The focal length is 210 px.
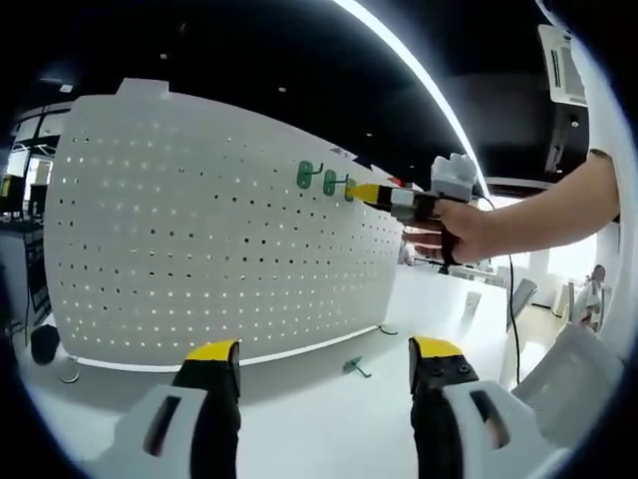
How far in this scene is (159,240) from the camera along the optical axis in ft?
0.653

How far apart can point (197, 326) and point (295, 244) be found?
194mm

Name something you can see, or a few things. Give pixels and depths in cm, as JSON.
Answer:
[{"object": "white table", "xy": [299, 419], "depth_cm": 19.6}]

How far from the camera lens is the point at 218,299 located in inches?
10.16

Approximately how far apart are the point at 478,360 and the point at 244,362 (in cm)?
49.3

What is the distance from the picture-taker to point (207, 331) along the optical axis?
0.823 feet

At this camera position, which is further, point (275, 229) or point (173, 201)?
point (275, 229)

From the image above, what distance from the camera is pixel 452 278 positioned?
157.3cm

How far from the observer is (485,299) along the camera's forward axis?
88.9 centimetres

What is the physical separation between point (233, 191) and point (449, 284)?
57.88 inches

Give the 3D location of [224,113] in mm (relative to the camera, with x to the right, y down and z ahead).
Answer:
(-129, -173, 219)

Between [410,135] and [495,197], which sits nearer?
[410,135]

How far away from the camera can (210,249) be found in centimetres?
24.4

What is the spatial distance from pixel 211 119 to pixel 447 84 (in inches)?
109.79

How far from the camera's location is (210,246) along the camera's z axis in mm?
244

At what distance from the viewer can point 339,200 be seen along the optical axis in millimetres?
369

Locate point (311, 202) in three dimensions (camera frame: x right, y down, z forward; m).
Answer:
(-0.017, -0.066, 0.332)

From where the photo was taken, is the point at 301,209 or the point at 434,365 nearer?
the point at 434,365
